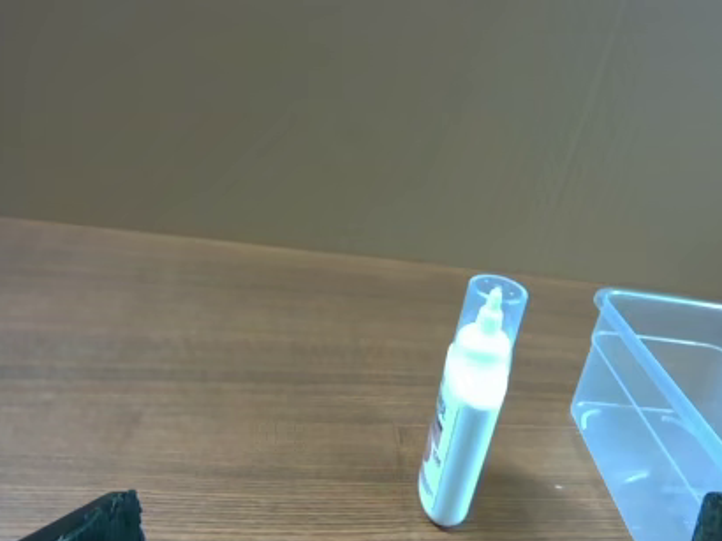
1. Where would you grab the container near (673, 393), its right or left side, to pull it in toward the middle of the image?
left
2. Which side edge of the image, left or right, would the white bottle near (478, 362) reach first if pushed sideways along the shortest route out?
right
3. Suppose the image were accidentally flipped top-to-bottom. On which side of centre would the white bottle near (478, 362) then be, right or left?
right
